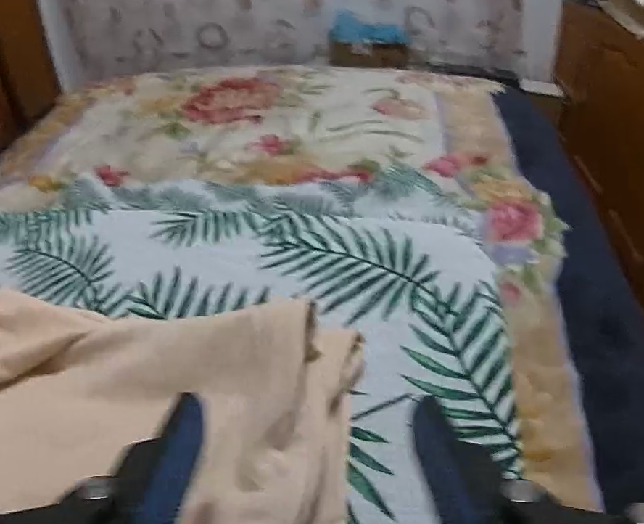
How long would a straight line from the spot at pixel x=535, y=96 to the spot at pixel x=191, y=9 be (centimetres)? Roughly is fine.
around 149 centimeters
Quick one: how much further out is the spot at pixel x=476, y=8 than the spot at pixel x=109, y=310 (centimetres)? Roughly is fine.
around 132 centimeters
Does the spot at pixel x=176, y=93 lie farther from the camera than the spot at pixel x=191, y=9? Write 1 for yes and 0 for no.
0
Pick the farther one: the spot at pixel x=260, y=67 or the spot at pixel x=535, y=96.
the spot at pixel x=535, y=96
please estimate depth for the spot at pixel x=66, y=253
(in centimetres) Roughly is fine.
around 26 centimeters
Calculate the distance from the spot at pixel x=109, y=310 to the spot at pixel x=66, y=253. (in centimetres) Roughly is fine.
around 7 centimeters
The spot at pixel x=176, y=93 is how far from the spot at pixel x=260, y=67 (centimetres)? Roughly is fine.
around 26 centimeters
